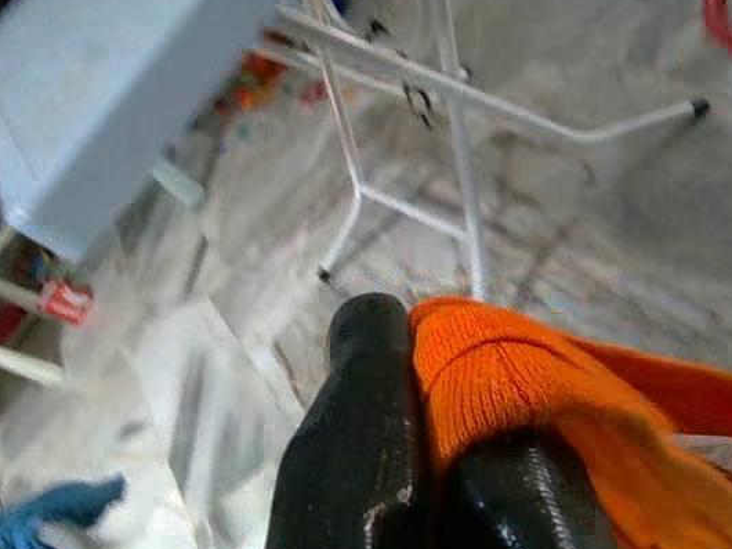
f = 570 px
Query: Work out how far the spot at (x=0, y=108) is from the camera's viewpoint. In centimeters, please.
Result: 54.5 cm.
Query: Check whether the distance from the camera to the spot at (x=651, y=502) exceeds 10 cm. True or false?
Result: False.
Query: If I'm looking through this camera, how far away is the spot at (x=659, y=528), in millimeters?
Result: 86 mm.
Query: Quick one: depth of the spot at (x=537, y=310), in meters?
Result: 0.885 m.
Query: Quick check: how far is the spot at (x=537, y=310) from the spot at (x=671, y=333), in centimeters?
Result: 19.5 cm.
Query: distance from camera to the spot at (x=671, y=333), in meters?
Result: 0.764 m.
